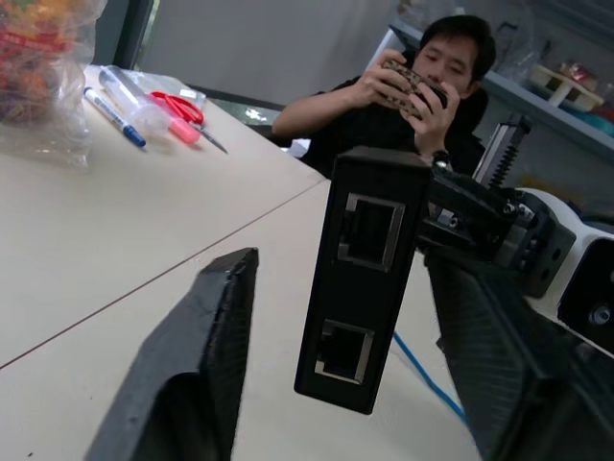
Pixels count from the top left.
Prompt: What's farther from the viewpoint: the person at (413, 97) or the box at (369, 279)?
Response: The person

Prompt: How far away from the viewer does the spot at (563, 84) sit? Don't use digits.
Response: One hundred thirty-seven centimetres

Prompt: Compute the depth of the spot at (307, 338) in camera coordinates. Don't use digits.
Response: Ten centimetres

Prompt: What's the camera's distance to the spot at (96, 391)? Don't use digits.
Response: Twenty centimetres

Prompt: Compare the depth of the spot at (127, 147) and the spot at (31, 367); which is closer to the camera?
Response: The spot at (31, 367)

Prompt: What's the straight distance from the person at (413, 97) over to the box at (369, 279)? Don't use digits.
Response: Sixty-nine centimetres

